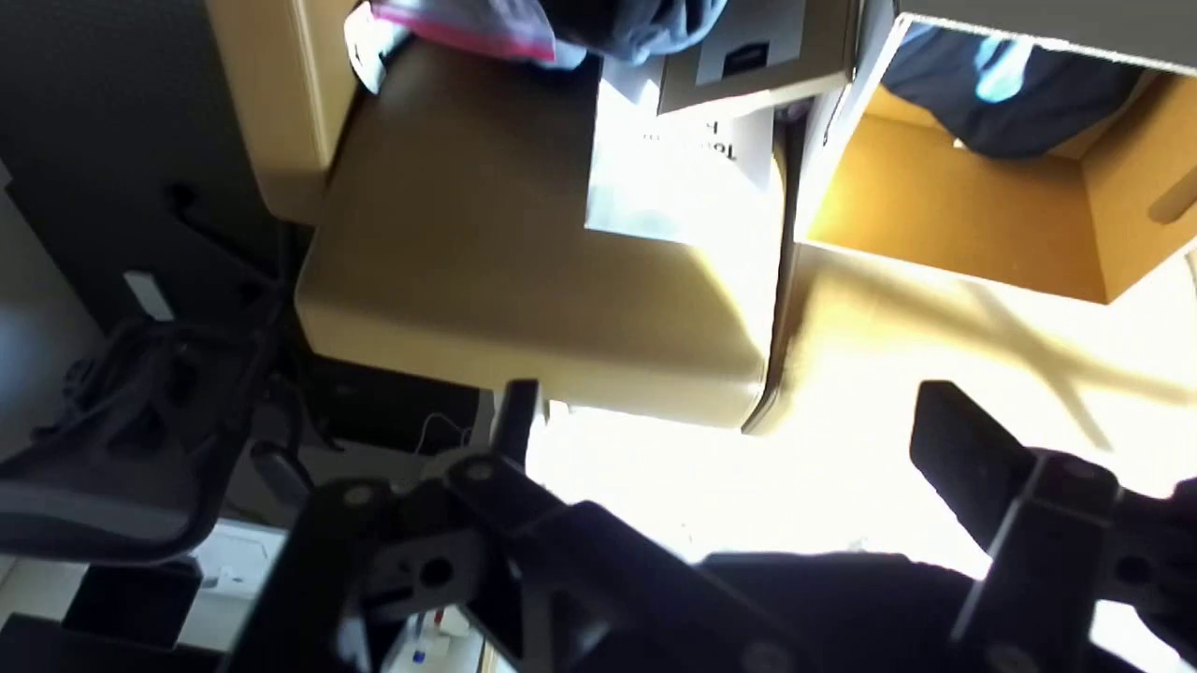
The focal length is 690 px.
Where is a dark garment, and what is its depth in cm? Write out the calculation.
Location: (629, 29)
Opposite edges: (555, 31), (708, 31)
Span in the image = 708 − 555 = 153 px
Actual span ≈ 16.4 cm
Depth = focal length × actual span ÷ span in the image = 690 × 16.4 ÷ 153 = 74.0 cm
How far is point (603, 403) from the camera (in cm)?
86.7
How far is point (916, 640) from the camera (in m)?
0.082
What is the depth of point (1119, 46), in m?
0.588
